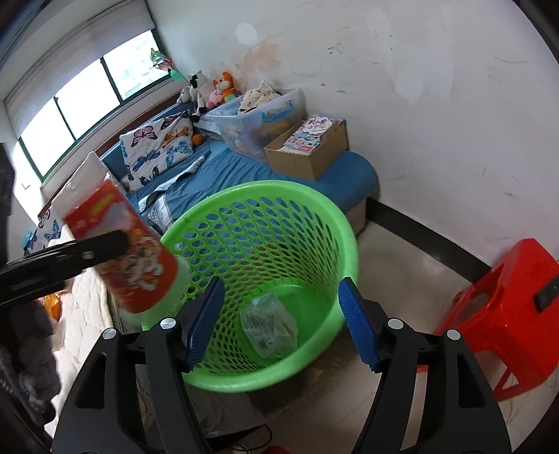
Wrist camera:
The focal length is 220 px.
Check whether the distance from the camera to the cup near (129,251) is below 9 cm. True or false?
False
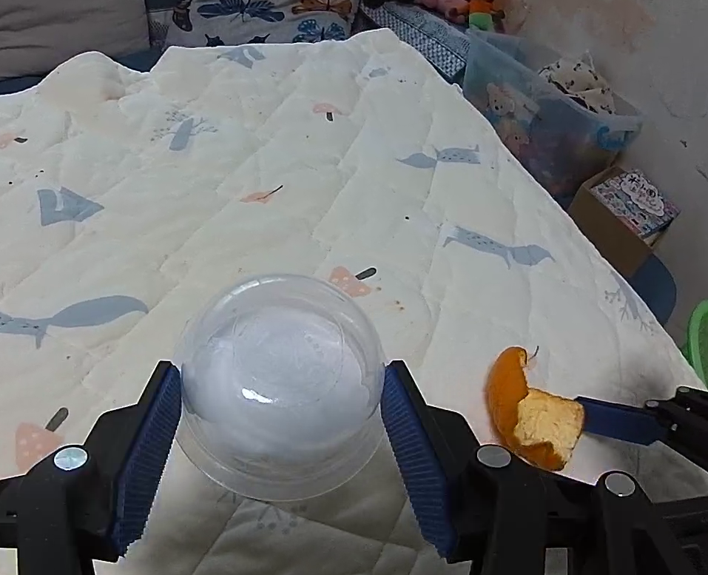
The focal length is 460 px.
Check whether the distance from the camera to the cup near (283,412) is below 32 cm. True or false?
True
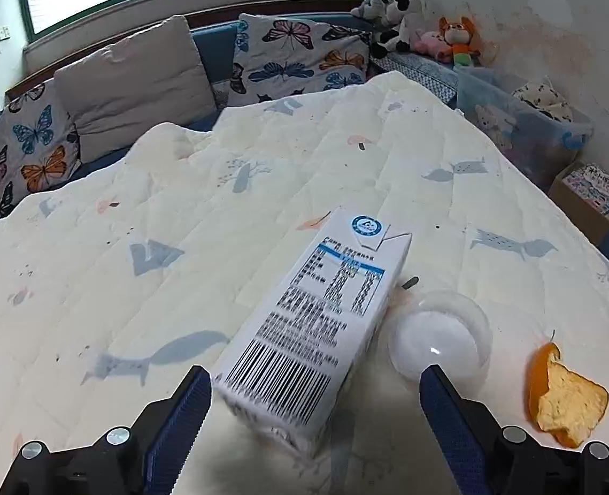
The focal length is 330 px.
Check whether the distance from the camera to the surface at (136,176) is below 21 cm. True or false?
False
